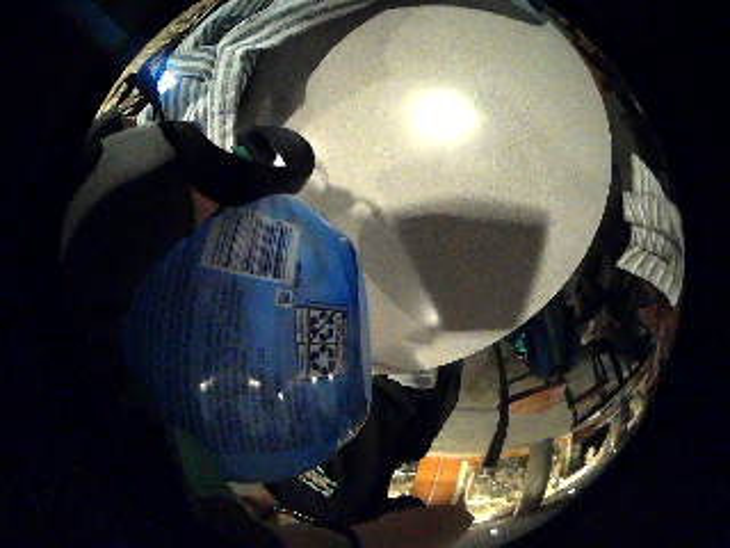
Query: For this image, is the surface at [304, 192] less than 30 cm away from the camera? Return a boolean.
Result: true
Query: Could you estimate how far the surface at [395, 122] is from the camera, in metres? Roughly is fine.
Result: 0.08
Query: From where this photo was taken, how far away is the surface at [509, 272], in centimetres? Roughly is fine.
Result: 9
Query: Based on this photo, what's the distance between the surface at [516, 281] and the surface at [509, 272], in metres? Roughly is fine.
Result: 0.01
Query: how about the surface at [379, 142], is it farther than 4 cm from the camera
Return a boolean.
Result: true
